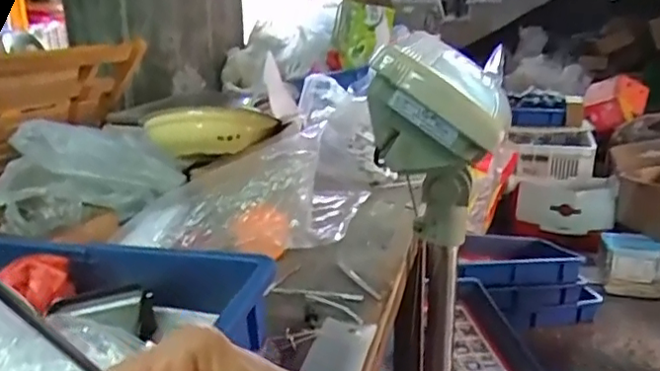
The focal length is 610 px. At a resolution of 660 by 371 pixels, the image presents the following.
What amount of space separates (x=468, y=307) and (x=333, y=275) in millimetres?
1040

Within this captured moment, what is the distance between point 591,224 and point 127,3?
2071 mm

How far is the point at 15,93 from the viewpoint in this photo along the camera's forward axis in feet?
5.128

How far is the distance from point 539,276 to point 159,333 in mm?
1493

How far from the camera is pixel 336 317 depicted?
2.121ft

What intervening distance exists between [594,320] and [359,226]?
1258 mm

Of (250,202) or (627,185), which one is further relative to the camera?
(627,185)

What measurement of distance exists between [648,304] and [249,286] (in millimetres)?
1907

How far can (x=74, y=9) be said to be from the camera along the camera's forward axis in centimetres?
196.1

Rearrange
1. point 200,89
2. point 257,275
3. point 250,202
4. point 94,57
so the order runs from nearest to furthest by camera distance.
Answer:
1. point 257,275
2. point 250,202
3. point 94,57
4. point 200,89

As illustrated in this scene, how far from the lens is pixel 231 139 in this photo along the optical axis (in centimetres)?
89.7

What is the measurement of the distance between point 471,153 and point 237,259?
10.56 inches

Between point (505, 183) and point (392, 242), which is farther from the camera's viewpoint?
point (505, 183)

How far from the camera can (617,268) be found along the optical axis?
213.5cm

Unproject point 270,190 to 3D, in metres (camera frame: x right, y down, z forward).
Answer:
(-0.066, 0.006, 0.670)

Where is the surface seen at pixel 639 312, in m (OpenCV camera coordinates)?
(1.028, 0.421, 2.012)

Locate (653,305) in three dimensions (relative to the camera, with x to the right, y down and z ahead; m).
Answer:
(1.098, 0.408, 2.058)

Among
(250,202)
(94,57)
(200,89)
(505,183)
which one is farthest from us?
(505,183)

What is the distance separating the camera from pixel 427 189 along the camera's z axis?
797 millimetres

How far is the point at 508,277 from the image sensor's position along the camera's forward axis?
6.009 feet

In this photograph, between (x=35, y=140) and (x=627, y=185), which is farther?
(x=627, y=185)

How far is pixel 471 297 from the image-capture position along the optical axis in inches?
68.30

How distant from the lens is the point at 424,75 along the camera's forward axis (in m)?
0.660
